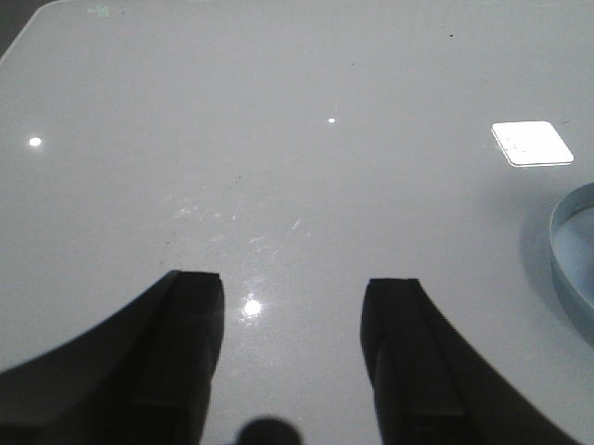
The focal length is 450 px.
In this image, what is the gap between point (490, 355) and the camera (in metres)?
0.32

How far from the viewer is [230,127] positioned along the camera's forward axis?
51.4 cm

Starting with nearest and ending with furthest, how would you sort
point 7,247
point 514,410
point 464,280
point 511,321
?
point 514,410
point 511,321
point 464,280
point 7,247

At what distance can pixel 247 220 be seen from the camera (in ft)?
1.36

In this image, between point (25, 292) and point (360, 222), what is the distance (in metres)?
0.28

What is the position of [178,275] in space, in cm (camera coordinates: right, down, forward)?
(-2.9, 1.8, 11.0)

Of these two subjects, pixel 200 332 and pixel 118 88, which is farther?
pixel 118 88

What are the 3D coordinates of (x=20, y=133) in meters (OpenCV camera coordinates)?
(-0.307, -0.076, 0.510)

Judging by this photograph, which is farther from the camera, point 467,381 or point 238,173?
point 238,173

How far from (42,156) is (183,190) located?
16.6 cm

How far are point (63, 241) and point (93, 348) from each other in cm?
36.5

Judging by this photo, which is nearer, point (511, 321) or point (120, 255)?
point (511, 321)

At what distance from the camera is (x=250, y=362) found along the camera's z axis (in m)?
0.32

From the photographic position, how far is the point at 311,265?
37.9 centimetres

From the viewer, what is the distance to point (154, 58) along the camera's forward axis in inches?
24.63

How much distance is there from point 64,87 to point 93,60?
70 millimetres

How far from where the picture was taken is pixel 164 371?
0.08 m

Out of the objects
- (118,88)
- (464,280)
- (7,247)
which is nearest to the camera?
(464,280)

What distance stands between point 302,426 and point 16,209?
32.7 cm

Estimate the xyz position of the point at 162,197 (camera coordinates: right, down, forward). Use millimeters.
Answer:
(-129, -5, 437)

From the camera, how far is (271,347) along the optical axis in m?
0.33

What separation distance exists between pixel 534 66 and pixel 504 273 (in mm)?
354

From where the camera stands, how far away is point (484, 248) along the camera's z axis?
38.9 cm
